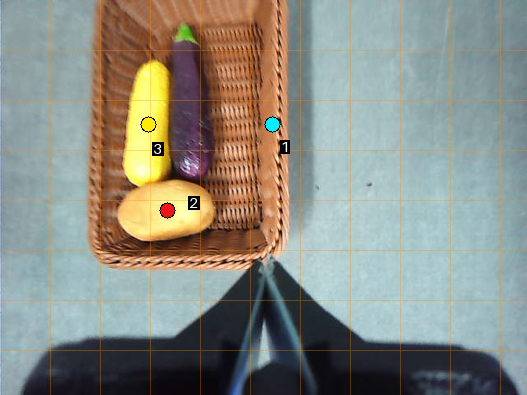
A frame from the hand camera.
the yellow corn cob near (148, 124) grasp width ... 4.2 cm.
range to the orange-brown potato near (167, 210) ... 33.4 cm.
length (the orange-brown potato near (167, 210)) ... 8.7 cm.
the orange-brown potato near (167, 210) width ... 5.5 cm.
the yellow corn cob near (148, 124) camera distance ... 36.6 cm.
